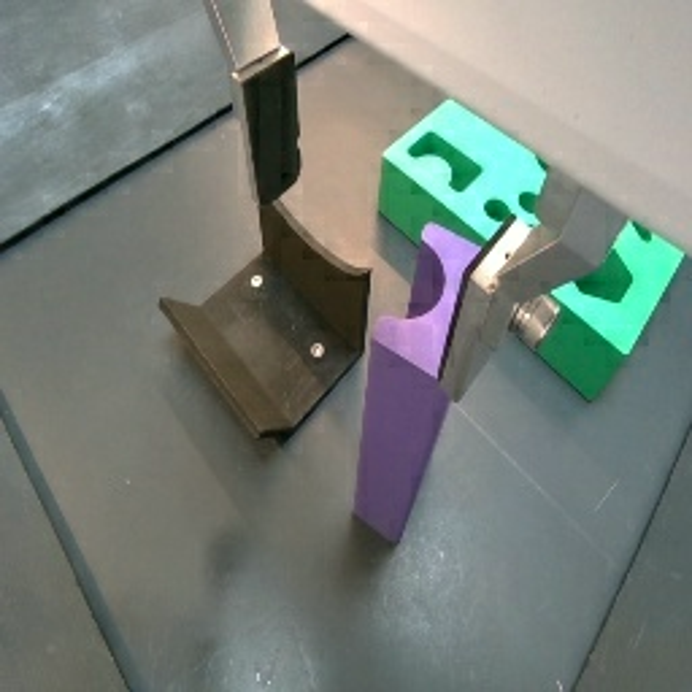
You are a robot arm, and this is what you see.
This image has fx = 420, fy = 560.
**Estimate how far from the lens the spot at (493, 601) is.**
roughly 26.3 centimeters

**Please report the distance between the lens and the spot at (122, 250).**
roughly 38.9 centimeters

**Give me the depth of the spot at (555, 625).**
roughly 25.8 centimeters

